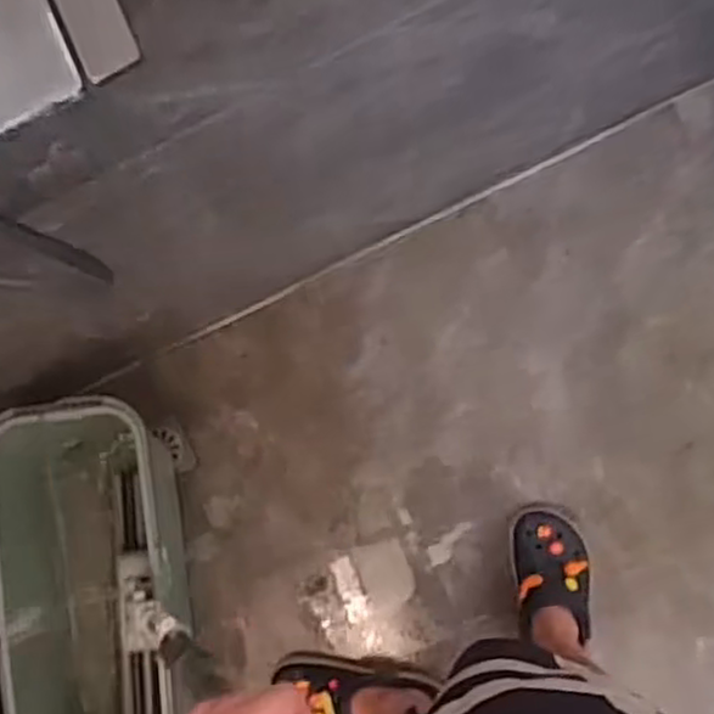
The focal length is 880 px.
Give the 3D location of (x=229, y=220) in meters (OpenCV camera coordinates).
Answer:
(-0.155, -0.161, 1.101)

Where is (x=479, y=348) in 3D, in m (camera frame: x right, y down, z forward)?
(0.190, -0.010, 1.391)

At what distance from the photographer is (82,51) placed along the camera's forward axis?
0.40 m

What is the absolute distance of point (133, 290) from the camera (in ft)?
3.88

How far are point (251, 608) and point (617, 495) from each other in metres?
0.60

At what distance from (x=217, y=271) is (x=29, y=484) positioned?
42.3cm

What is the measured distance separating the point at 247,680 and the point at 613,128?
3.305 ft

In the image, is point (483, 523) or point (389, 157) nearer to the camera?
point (389, 157)

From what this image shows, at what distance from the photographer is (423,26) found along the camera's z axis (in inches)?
32.68

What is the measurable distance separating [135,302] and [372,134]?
400 millimetres

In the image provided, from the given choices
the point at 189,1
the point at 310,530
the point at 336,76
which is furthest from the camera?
the point at 310,530

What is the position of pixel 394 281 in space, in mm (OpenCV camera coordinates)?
(58, -112, 1398)

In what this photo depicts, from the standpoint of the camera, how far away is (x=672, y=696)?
4.141 feet

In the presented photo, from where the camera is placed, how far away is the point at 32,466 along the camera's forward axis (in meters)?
1.30

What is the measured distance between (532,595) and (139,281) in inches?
27.82

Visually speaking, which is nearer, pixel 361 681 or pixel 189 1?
pixel 189 1

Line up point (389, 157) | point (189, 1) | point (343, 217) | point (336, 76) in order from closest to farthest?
point (189, 1) → point (336, 76) → point (389, 157) → point (343, 217)

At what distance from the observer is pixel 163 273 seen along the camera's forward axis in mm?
1167

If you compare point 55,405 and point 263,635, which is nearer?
point 55,405

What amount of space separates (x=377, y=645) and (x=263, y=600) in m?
0.20

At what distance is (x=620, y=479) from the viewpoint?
1.35 m

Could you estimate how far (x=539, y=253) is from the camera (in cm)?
140.0

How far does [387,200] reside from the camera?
4.049ft
